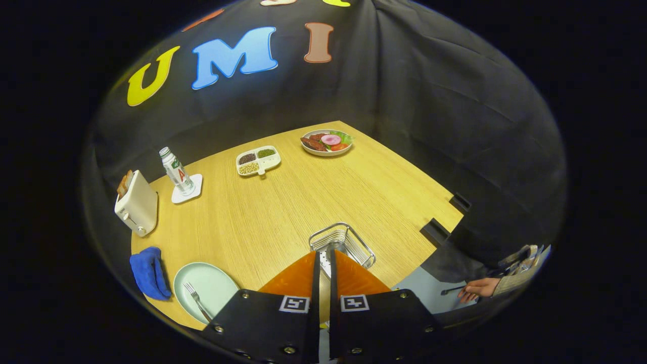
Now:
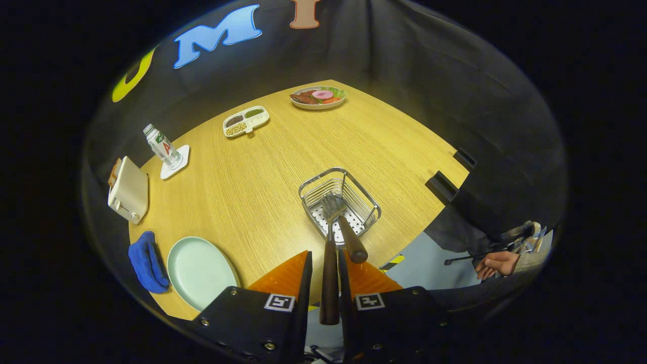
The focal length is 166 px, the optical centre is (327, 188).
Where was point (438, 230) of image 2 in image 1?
[437, 265]
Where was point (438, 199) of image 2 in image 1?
[431, 243]
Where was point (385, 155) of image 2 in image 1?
[385, 205]
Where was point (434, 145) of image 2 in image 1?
[432, 192]
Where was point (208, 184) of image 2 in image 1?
[220, 218]
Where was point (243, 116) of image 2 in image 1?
[256, 155]
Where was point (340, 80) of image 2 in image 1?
[348, 121]
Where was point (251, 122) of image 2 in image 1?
[263, 162]
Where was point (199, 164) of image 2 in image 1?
[211, 196]
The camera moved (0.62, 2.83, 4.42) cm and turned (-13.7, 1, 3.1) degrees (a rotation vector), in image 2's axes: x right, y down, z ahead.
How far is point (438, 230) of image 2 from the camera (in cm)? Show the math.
In image 1: (437, 265)
Lens distortion: too large to triangulate
Depth by eye ~ 80.8 cm
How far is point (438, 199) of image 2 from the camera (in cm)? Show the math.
In image 1: (431, 243)
Lens distortion: too large to triangulate
Depth by eye ~ 26.7 cm
